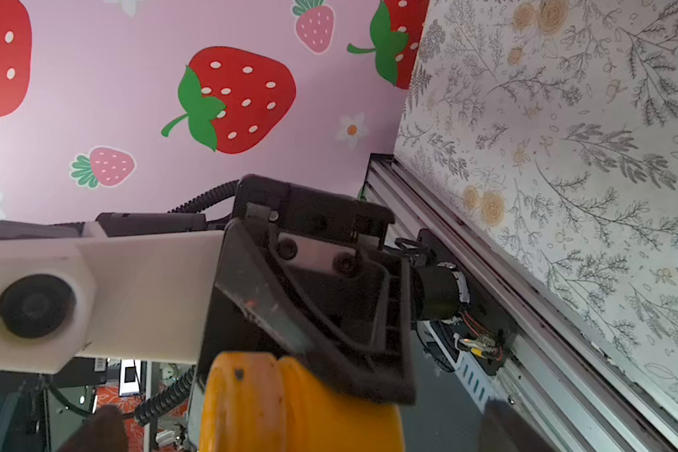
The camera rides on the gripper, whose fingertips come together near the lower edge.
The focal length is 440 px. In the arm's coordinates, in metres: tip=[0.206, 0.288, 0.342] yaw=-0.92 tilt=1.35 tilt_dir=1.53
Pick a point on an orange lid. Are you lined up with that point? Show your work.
Orange lid: pixel (243, 450)
Spot straight below the gripper: (301, 433)
Offset right in the image ≈ 0.006 m (measured parallel to the ground, though from here the point appears left of the landing spot)
Offset up in the image ≈ -0.001 m
Image right, in the arm's axes = (cos(yaw), sin(yaw)) = (cos(-0.92), sin(-0.92)) = (0.606, -0.796)
Image up, in the arm's axes = (-sin(yaw), cos(yaw)) = (0.796, 0.606)
Move = offset right × image right + offset up × image up = 0.006 × (0.606, -0.796) + (-0.001) × (0.796, 0.606) = (0.003, -0.005) m
New position = tip + move = (0.206, 0.288) + (0.003, -0.005) = (0.209, 0.283) m
Length of the move = √(0.003² + (-0.005)²) = 0.006 m
Lined up (within 0.02 m)? 0.006 < 0.02, so yes
